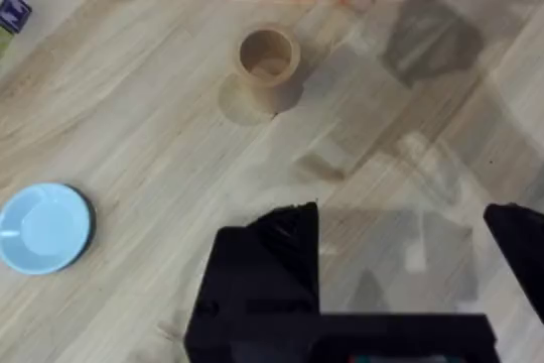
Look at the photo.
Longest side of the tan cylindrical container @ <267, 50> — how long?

Approx. 7.6 centimetres

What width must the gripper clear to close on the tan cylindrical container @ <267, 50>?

Approx. 5.0 centimetres

